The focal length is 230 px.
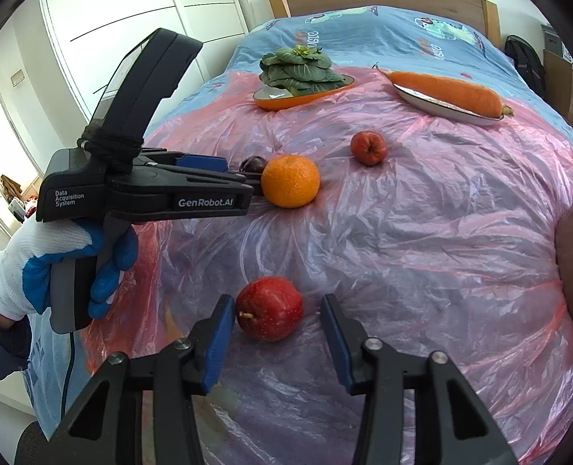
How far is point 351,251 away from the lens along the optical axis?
13.3 centimetres

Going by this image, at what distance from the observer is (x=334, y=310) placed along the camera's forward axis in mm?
102

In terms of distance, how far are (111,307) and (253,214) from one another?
0.460 ft

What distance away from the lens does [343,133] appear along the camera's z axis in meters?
0.215

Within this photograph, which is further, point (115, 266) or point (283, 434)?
point (115, 266)

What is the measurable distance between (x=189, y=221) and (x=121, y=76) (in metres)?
0.133

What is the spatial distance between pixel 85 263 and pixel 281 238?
13.5 cm

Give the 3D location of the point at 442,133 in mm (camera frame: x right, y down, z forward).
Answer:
(162, -104, 184)

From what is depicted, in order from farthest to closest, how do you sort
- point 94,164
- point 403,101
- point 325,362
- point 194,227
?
point 403,101, point 194,227, point 325,362, point 94,164

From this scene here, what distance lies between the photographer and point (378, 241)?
5.20 inches

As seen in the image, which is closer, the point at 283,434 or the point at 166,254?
the point at 283,434

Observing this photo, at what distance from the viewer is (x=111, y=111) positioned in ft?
0.233

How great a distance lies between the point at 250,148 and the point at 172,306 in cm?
17.5

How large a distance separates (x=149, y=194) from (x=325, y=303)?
99mm

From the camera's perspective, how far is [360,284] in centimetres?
12.2

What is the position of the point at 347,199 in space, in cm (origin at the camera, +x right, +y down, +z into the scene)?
(4.3, -2.3, 16.0)

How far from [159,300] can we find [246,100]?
1.202 ft

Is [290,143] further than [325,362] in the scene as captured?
Yes

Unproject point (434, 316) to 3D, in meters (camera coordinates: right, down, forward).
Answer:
(0.077, 0.042, 0.096)

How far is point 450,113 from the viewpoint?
0.674ft

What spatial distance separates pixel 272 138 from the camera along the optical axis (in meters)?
0.238

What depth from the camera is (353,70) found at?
0.336m

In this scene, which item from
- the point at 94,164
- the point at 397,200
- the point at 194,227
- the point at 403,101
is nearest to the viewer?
the point at 94,164
